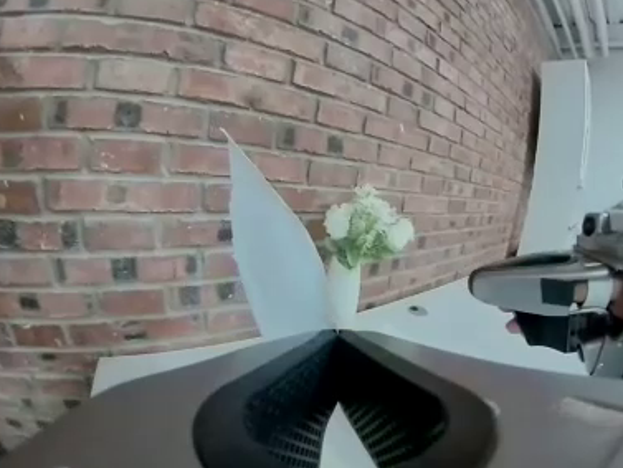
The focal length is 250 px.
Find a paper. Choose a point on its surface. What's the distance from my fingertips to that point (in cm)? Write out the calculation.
Where the fingertips would meet: at (357, 326), depth ≈ 11.0 cm
Paper: at (281, 268), depth ≈ 12.6 cm
Forward = object depth − fingertip depth = 12.6 − 11.0 = 1.6 cm
Right of the fingertips ≈ -3.9 cm
Down from the fingertips ≈ -2.4 cm
Straight-line distance = √(forward² + right² + down²) = √(1.6² + (-3.9)² + (-2.4)²) = 4.9 cm
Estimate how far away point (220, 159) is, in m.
0.377
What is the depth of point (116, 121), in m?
0.274
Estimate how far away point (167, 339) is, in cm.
37.0
